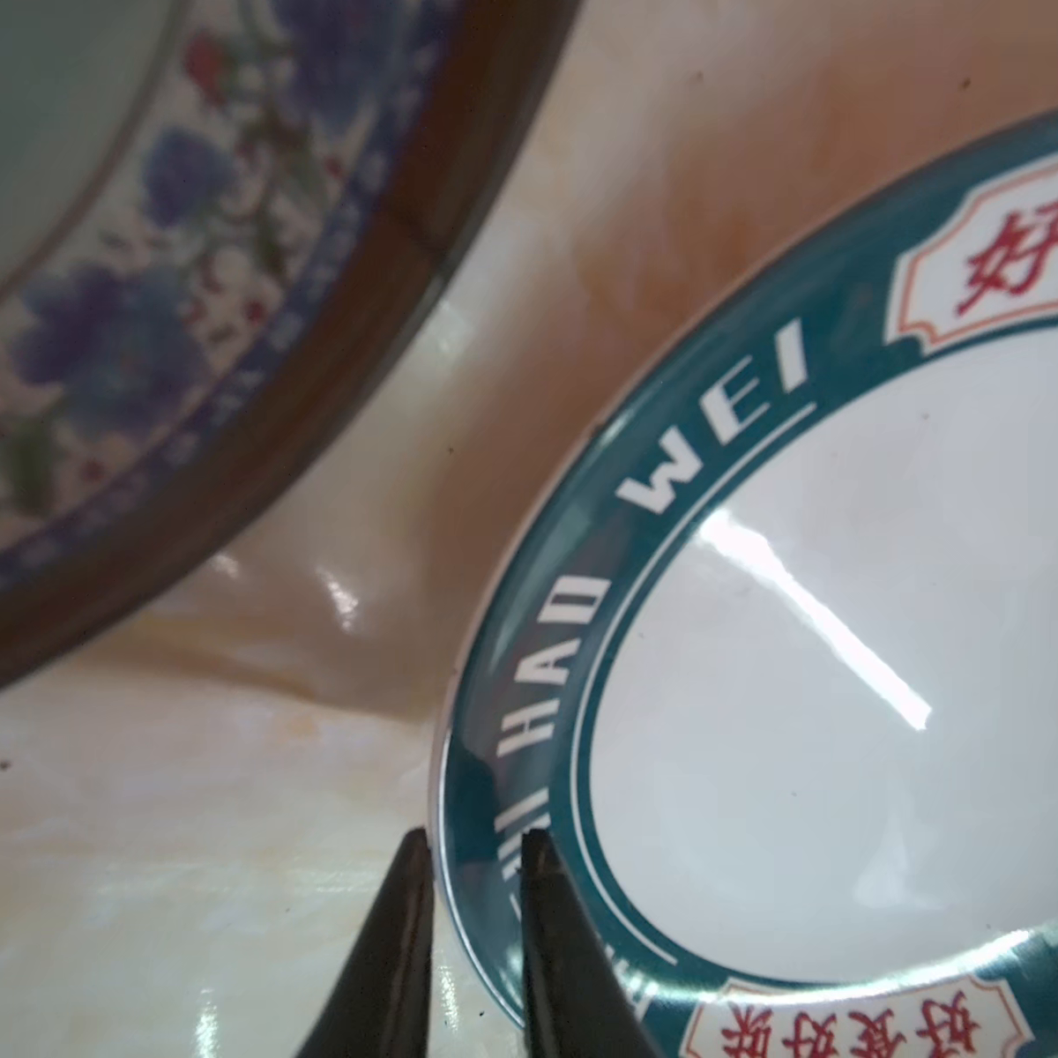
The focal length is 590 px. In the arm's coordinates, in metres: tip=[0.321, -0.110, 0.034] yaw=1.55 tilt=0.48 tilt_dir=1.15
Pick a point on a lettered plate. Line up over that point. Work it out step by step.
Lettered plate: at (929, 560)
Going straight down, the gripper lands at: (473, 859)
Offset right in the picture: about 0.082 m
Offset up in the picture: about 0.033 m
Picture right, in the arm's axes = (cos(yaw), sin(yaw)) = (cos(1.55), sin(1.55)) = (0.021, 1.000)
Picture up, in the arm's axes = (-sin(yaw), cos(yaw)) = (-1.000, 0.021)
Move = offset right * picture right + offset up * picture up = 0.082 * (0.021, 1.000) + 0.033 * (-1.000, 0.021) = (-0.031, 0.083) m
New position = tip + move = (0.321, -0.110) + (-0.031, 0.083) = (0.290, -0.027) m
Distance to move = sqrt((-0.031)^2 + 0.083^2) = 0.089 m
Lined up to begin with (within 0.02 m)? 0.089 >= 0.02, so no
